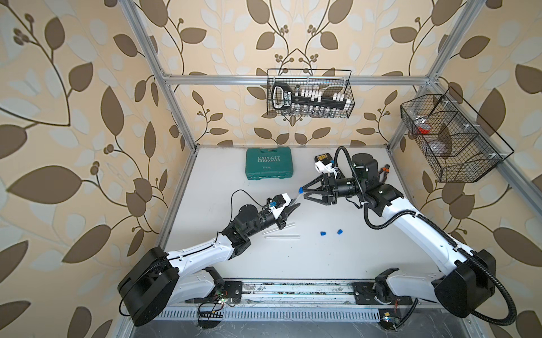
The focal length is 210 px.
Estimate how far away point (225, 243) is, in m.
0.586
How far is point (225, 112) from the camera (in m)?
1.085
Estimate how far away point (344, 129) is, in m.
1.176
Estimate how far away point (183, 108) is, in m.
1.074
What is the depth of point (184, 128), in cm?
114.4
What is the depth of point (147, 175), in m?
0.866
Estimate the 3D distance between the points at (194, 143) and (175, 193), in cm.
32.4
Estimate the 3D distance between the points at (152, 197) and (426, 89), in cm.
130.5
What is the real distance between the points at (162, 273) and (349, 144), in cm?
111.4
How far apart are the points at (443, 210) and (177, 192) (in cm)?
125.1
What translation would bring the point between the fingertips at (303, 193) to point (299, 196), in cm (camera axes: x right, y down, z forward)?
-1.2, 1.1, 0.9
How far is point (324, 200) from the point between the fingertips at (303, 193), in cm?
7.2
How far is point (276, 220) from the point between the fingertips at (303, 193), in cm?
12.7
